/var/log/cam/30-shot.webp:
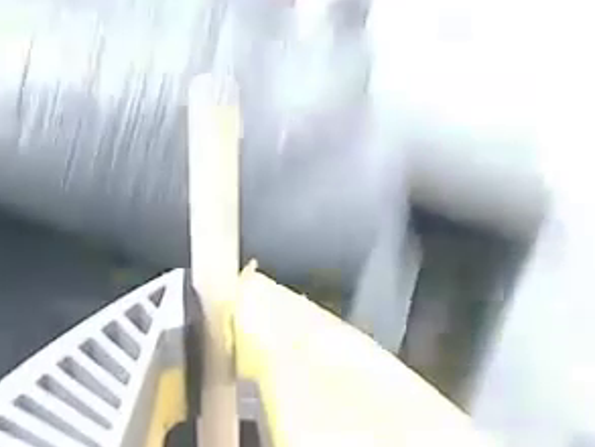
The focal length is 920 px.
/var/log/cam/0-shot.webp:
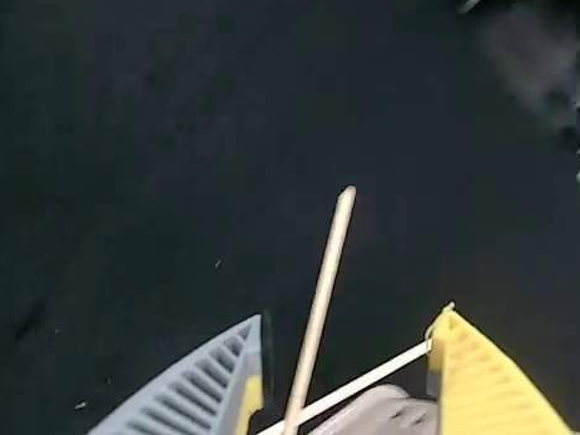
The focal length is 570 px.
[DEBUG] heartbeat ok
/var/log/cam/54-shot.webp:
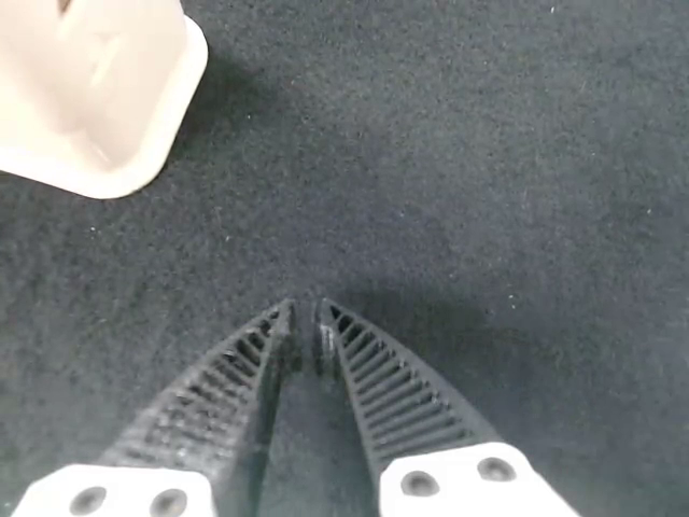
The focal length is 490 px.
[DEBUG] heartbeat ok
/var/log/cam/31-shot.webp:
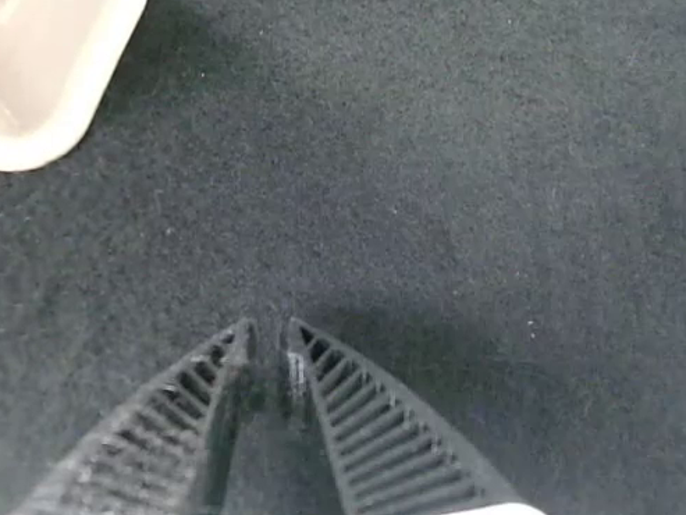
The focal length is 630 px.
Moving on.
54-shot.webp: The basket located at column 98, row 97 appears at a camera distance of 0.12 m.
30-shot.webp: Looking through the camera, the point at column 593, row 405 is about 1.61 m away.
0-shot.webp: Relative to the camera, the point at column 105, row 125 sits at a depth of 0.26 m.
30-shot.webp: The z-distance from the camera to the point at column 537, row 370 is 1.66 m.
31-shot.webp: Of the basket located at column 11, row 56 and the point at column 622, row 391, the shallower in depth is the basket located at column 11, row 56.
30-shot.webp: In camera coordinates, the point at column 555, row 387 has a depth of 1.65 m.
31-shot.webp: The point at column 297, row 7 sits 0.16 m from the camera.
